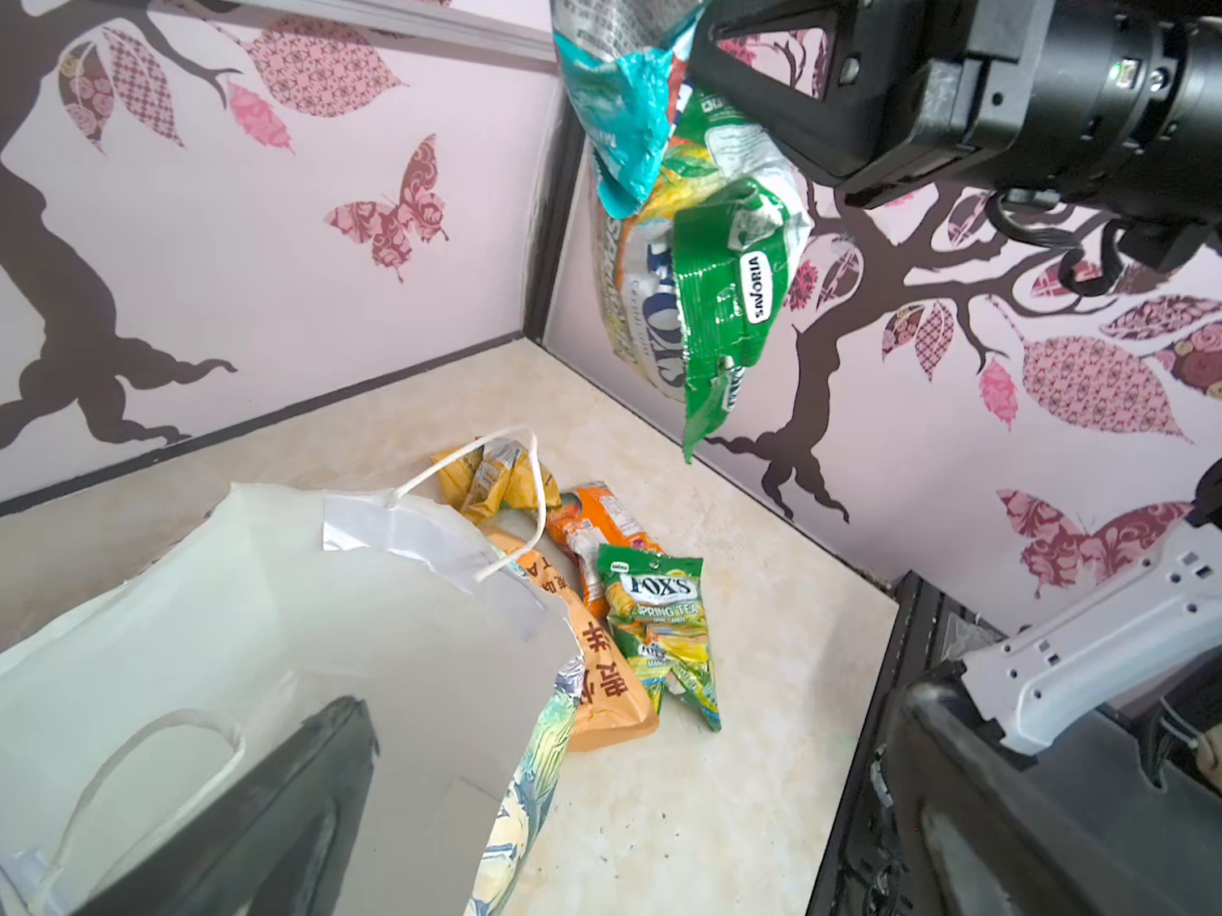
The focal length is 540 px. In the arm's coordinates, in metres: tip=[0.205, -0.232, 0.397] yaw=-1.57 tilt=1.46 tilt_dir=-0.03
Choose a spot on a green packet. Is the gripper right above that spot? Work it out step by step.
Green packet: pixel (729, 294)
Spot straight below the gripper: below the picture
Gap right in the picture ≈ 0.028 m
Gap up in the picture ≈ 0.117 m
Picture right, in the arm's axes = (cos(yaw), sin(yaw)) = (cos(-1.57), sin(-1.57)) = (0.001, -1.000)
Picture up, in the arm's axes = (-sin(yaw), cos(yaw)) = (1.000, 0.001)
Move = gap right × picture right + gap up × picture up = 0.028 × (0.001, -1.000) + 0.117 × (1.000, 0.001) = (0.117, -0.028) m
Goal = tip + move = (0.205, -0.232) + (0.117, -0.028) = (0.322, -0.260) m
Length of the move = √(0.117² + (-0.028)²) = 0.120 m
Lined up (within 0.02 m)? 0.120 ≥ 0.02, so no
